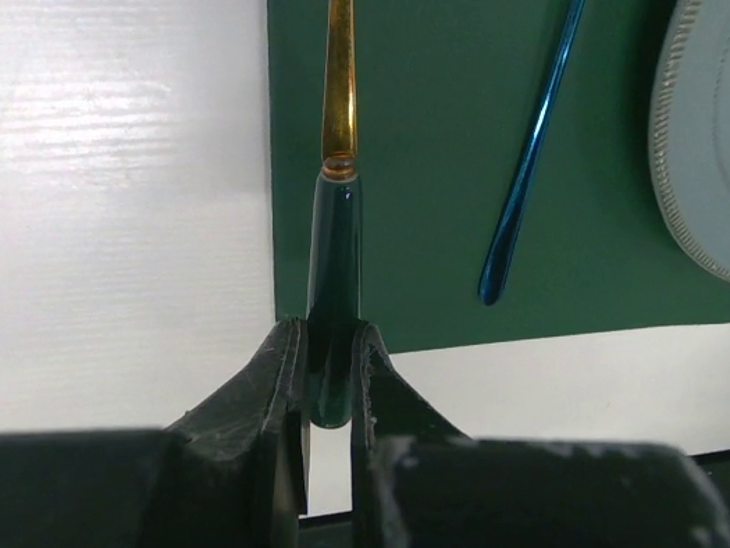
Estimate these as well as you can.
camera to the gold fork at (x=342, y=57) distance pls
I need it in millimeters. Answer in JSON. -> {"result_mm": 110}
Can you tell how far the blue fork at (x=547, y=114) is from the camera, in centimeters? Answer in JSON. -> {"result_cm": 19.6}
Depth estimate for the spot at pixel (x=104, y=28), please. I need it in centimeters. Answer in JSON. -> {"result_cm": 15.5}
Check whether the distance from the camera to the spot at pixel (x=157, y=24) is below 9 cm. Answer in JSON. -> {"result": false}
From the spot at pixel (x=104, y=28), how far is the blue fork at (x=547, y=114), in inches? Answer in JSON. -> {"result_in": 5.8}
